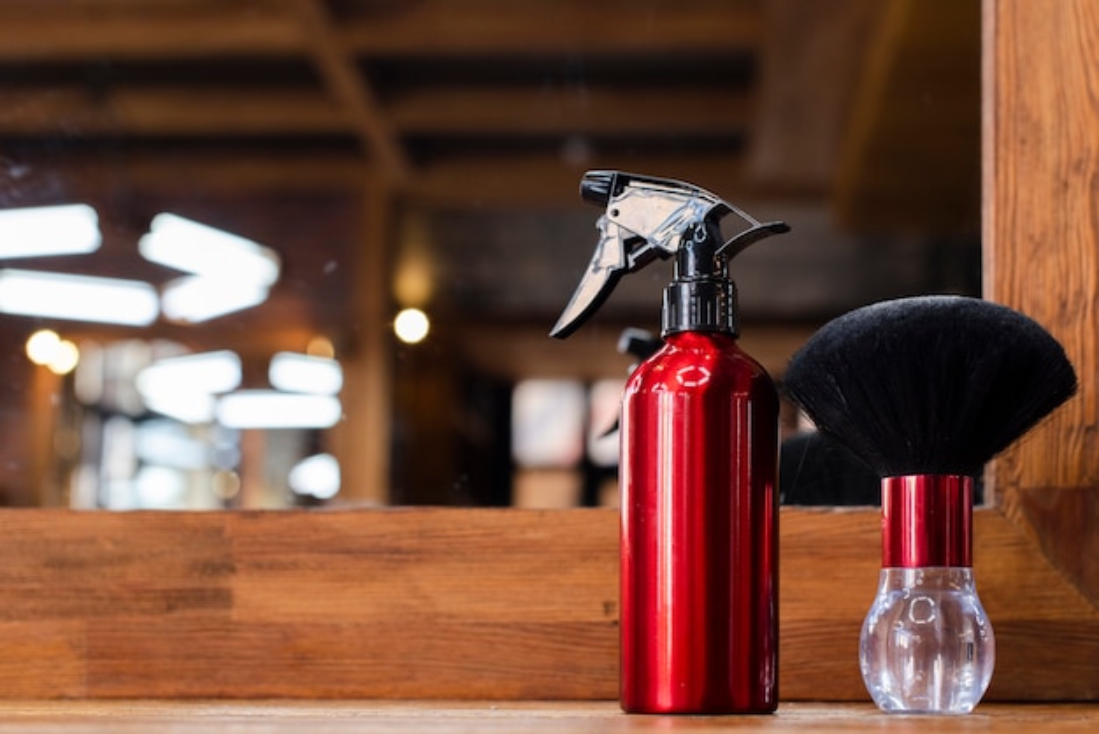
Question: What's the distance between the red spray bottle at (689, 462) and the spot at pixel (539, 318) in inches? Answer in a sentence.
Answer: I'd say 10.5 inches.

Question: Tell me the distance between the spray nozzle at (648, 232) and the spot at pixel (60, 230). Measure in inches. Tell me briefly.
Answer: Approximately 15.6 inches.

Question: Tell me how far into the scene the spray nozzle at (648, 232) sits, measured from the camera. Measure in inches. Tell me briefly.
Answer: Approximately 36.2 inches.

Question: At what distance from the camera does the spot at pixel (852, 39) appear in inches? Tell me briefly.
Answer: Approximately 44.4 inches.

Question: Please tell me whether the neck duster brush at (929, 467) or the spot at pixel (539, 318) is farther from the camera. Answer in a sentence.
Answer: I'd go with the spot at pixel (539, 318).

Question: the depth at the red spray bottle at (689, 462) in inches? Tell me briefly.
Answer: Estimated at 34.6 inches.

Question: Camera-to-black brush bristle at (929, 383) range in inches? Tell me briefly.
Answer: Looks like 34.2 inches.

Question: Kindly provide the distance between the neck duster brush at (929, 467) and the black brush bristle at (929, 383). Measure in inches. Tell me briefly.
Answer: roughly 1.4 inches

